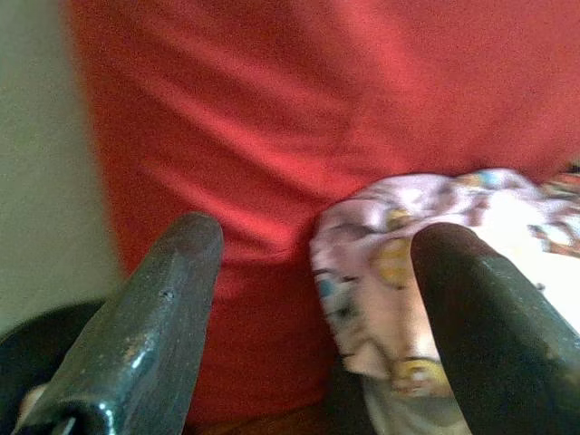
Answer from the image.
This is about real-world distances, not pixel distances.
* **distance the point at (x=165, y=307) to the point at (x=501, y=383):** 0.060 metres
* **camera depth of the point at (x=488, y=293):** 0.067 metres
* **3D distance between the point at (x=494, y=350) and the point at (x=449, y=358):** 0.018 metres
